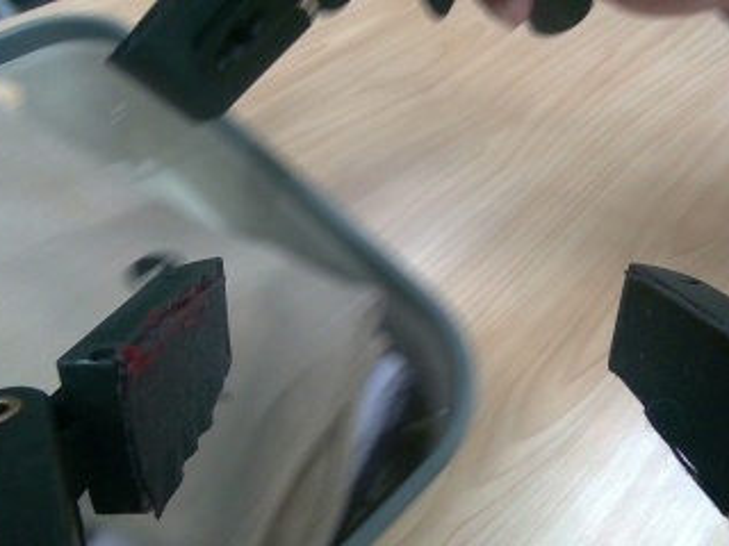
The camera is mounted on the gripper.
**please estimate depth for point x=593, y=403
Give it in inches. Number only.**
9

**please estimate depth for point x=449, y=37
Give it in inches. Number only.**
15

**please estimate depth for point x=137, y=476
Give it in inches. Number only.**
3

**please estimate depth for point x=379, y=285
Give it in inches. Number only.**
7

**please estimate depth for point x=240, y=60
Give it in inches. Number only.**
4

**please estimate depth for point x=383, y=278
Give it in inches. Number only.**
7

